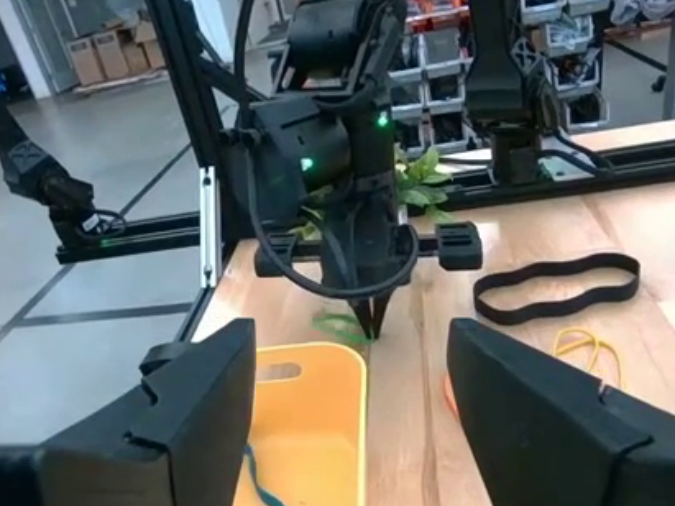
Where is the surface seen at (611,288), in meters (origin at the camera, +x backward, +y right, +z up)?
(-0.454, 0.225, -0.029)

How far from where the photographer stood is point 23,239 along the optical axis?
3.039m

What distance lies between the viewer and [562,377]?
0.263 ft

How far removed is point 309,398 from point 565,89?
2.001m

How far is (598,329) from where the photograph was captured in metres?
0.436

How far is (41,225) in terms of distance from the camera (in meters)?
3.177

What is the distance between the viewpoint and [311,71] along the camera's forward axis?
373mm

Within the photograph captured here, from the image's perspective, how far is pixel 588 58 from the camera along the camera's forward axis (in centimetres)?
197.5

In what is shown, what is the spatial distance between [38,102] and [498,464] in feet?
20.917

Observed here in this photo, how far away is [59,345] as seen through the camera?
6.528ft

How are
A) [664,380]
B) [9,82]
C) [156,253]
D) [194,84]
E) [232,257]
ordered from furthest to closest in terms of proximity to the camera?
[9,82] → [156,253] → [232,257] → [194,84] → [664,380]

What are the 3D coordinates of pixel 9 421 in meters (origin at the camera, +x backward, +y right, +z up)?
(-1.671, -1.084, -0.556)

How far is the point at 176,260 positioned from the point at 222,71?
1.965 m

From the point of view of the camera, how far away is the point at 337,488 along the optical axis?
1.147 ft

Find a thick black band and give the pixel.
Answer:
(555, 285)

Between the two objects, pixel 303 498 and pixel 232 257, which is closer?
pixel 303 498

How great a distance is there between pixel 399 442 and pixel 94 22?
600.9 cm

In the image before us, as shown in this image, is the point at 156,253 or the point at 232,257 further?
the point at 156,253
